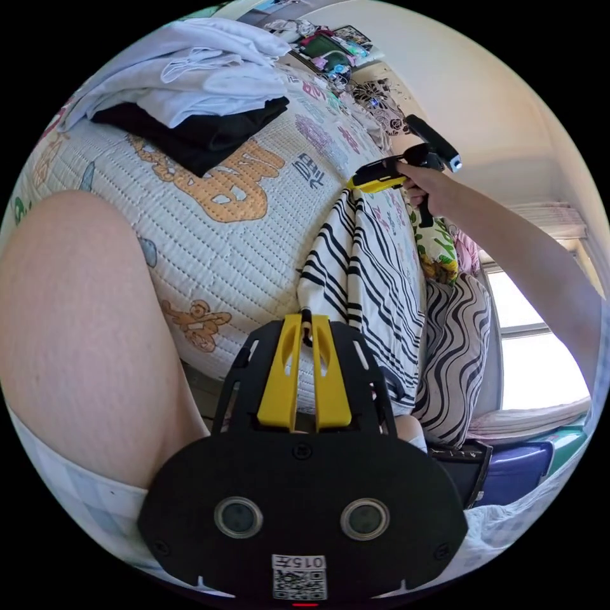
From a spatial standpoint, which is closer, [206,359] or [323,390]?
[323,390]

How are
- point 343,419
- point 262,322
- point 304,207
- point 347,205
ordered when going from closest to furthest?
point 343,419
point 262,322
point 304,207
point 347,205

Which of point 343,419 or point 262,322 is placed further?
point 262,322

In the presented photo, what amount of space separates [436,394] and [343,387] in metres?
0.775

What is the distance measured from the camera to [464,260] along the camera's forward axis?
3.259 feet

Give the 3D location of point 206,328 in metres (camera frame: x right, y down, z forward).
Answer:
(-0.084, 0.014, 0.132)

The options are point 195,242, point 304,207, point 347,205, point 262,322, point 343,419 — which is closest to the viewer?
point 343,419

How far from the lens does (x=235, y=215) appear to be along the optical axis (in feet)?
0.463

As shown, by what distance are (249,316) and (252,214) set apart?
100 mm

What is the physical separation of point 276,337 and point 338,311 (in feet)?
0.468

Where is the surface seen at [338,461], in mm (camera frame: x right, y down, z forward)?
(9, 45, 42)

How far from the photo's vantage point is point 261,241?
16.1cm

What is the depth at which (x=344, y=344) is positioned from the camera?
0.095m

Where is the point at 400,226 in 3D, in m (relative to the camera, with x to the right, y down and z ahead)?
(0.390, -0.359, 0.645)

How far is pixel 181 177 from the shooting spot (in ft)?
0.334

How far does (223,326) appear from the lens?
13.8cm

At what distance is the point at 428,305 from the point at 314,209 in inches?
43.93

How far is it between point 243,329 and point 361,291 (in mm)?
175

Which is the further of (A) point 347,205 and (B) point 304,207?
(A) point 347,205

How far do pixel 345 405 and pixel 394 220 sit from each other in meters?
0.694

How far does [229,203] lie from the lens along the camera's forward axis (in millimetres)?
137

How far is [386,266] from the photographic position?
1.225 ft

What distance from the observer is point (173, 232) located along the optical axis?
10.4cm
